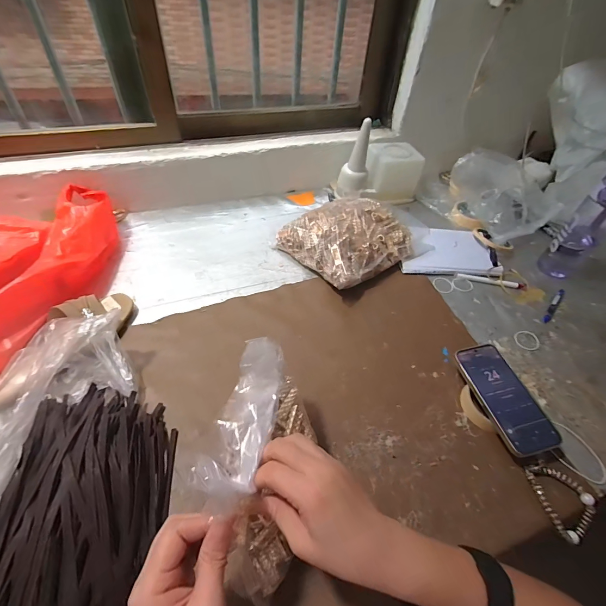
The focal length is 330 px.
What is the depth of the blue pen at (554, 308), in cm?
63.7
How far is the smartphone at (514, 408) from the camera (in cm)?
46.8
